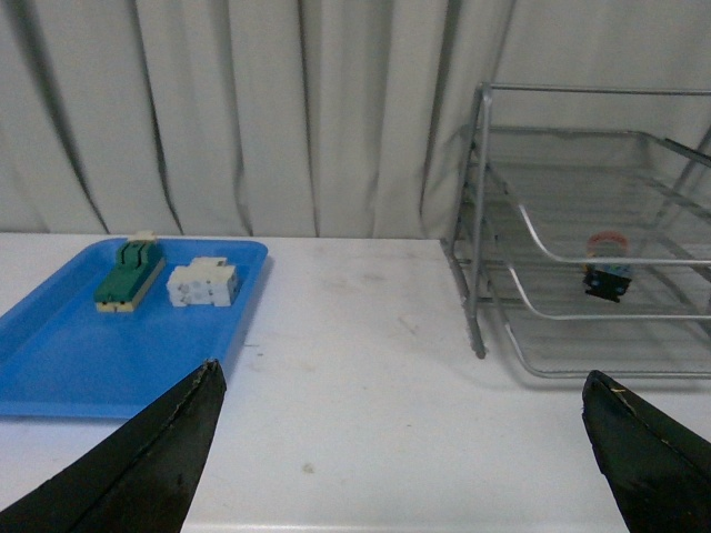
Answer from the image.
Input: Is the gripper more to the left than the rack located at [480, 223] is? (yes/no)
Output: yes
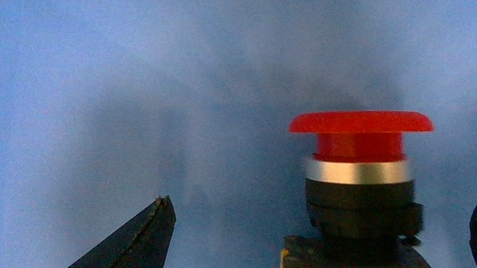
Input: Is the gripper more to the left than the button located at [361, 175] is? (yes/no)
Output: yes
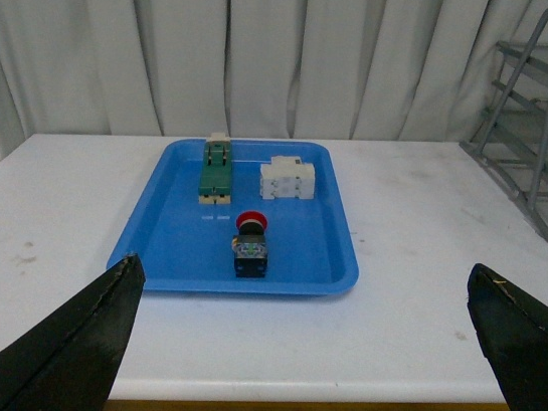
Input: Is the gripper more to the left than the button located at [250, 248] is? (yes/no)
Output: no
